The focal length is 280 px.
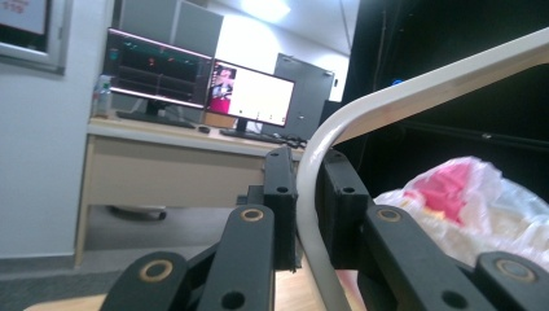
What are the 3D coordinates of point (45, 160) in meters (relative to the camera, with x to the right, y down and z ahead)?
(-0.967, 0.019, 1.177)

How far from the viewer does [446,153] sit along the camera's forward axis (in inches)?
51.88

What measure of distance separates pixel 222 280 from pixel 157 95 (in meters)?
1.817

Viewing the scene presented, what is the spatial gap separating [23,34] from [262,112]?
1266mm

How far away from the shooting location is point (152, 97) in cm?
167.4

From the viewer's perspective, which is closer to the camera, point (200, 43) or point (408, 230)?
point (408, 230)

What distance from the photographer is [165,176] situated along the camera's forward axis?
1457mm

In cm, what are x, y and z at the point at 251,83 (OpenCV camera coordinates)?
(-15.7, -48.5, 189.9)

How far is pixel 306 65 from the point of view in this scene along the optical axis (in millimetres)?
4893

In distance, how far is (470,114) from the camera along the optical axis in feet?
4.087

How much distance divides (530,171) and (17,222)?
2043 millimetres

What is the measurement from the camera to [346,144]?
164.4 cm

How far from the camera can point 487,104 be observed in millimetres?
1189

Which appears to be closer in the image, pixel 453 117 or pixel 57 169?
pixel 57 169

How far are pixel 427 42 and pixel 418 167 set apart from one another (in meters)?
0.656

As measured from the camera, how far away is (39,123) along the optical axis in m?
1.137

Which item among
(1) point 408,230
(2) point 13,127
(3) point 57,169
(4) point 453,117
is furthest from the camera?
(4) point 453,117
